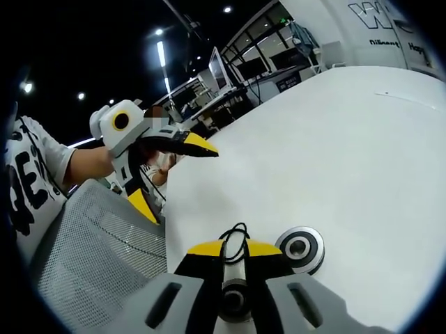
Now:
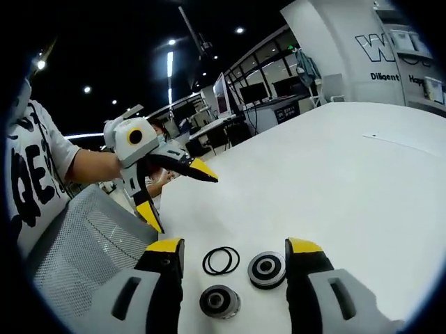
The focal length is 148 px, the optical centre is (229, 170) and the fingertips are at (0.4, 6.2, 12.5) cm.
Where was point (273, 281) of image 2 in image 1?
[310, 267]
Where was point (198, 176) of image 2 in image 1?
[196, 152]
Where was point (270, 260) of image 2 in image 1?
[303, 239]
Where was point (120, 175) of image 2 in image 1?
[112, 167]
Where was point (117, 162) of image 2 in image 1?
[108, 153]
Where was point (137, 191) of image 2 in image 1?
[129, 179]
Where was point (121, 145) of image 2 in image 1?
[107, 132]
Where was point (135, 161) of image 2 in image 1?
[126, 148]
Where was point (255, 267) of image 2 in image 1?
[283, 250]
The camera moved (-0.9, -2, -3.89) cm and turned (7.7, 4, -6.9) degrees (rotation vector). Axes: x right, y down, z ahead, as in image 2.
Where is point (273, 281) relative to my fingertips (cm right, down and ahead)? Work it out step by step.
Match in image 1: (310, 267)
Lens distortion: too large to triangulate
Depth by eye ≈ 11.2 cm
Right of the camera ≈ 4.4 cm
Down from the camera ≈ 11.0 cm
Offset = (right, down, depth) - fingertips = (4.4, 11.0, 11.2) - (0.4, 6.2, 12.5) = (4.0, 4.8, -1.3) cm
Between the fingers? no
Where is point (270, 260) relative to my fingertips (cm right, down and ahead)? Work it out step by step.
Match in image 1: (303, 239)
Lens distortion: too large to triangulate
Depth by eye ≈ 13.2 cm
Right of the camera ≈ 4.4 cm
Down from the camera ≈ 9.6 cm
Offset = (right, down, depth) - fingertips = (4.4, 9.6, 13.2) - (0.4, 6.2, 12.5) = (4.0, 3.4, 0.7) cm
Between the fingers? no
